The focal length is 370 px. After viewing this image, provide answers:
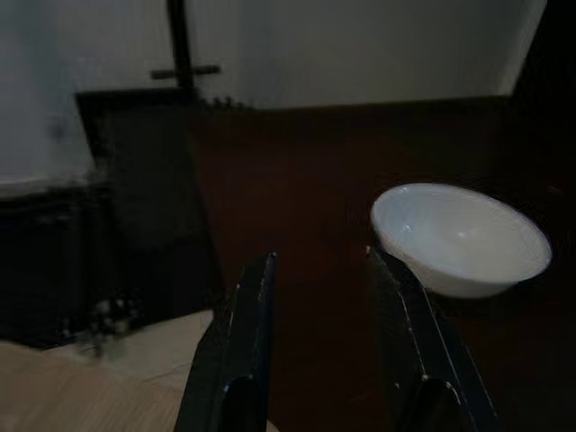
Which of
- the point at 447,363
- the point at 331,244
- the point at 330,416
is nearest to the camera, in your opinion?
the point at 447,363

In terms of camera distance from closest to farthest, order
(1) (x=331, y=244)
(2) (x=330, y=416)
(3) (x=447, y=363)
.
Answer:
(3) (x=447, y=363)
(2) (x=330, y=416)
(1) (x=331, y=244)

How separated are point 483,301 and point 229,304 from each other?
290mm

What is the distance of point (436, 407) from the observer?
66 mm

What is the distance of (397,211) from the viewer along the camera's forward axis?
0.377 meters

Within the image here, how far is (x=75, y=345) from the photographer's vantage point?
0.964 metres

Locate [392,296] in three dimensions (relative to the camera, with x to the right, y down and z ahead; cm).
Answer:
(2.3, 1.9, 8.5)

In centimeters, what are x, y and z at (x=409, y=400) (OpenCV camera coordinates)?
(2.2, 3.4, 6.8)

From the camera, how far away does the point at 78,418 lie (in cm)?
23.1

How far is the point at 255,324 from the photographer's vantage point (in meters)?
0.076

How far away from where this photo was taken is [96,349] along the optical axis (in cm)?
97.1

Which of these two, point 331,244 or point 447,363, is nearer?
point 447,363

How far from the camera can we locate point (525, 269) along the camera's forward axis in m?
0.310

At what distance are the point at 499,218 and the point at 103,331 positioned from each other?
0.993 meters

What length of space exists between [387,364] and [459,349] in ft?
0.053

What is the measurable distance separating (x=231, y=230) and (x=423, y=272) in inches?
7.58

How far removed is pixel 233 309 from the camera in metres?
0.079

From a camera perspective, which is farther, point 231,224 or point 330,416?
point 231,224

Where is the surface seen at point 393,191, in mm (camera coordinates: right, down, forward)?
(103, -25, 378)

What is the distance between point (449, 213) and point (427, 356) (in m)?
0.347

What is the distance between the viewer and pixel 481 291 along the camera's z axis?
296 mm

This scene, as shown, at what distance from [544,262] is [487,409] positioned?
0.297 meters
